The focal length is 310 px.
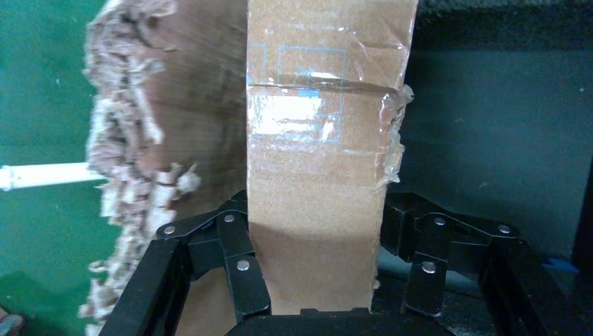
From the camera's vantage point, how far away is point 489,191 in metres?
0.25

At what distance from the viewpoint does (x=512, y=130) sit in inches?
9.29

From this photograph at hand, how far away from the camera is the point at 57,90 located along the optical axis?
394mm

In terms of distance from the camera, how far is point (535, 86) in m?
0.23

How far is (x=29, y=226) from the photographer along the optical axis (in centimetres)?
46.9

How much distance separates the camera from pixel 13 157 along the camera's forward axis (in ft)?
1.48

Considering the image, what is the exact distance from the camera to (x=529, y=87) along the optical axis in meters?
0.23

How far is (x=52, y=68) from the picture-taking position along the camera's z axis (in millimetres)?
389
